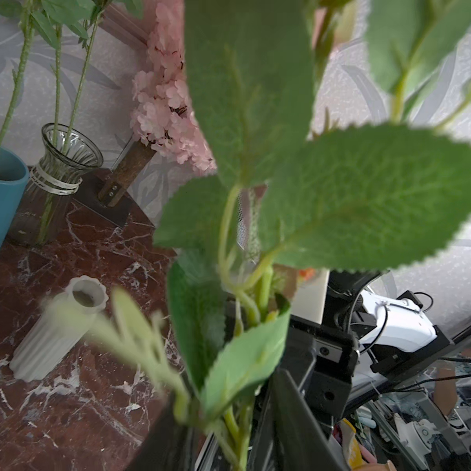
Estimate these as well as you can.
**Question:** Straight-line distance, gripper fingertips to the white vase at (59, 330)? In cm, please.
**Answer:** 33.1 cm

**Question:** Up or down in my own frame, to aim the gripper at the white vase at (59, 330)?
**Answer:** down

